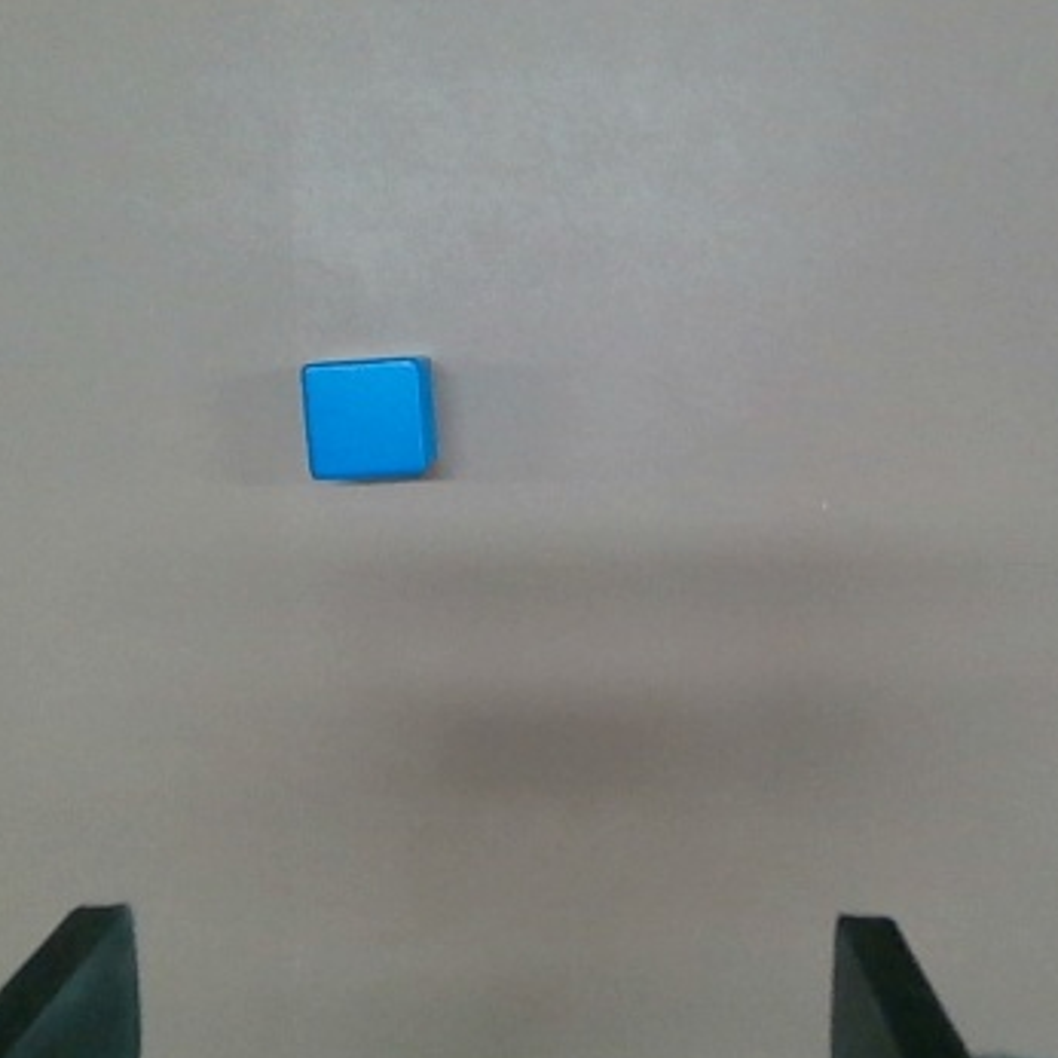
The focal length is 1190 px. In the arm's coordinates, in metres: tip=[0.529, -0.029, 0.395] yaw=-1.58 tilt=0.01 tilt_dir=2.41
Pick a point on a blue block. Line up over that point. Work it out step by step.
Blue block: at (371, 411)
Spot straight below the gripper: (547, 532)
Offset right in the image ≈ -0.074 m
Offset up in the image ≈ 0.059 m
Image right, in the arm's axes = (cos(yaw), sin(yaw)) = (cos(-1.58), sin(-1.58)) = (-0.009, -1.000)
Image up, in the arm's axes = (-sin(yaw), cos(yaw)) = (1.000, -0.009)
Move = offset right * image right + offset up * image up = -0.074 * (-0.009, -1.000) + 0.059 * (1.000, -0.009) = (0.060, 0.073) m
New position = tip + move = (0.529, -0.029) + (0.060, 0.073) = (0.589, 0.044) m
Length of the move = sqrt(0.060^2 + 0.073^2) = 0.094 m
Lined up already (within 0.02 m)? 0.094 >= 0.02, so no
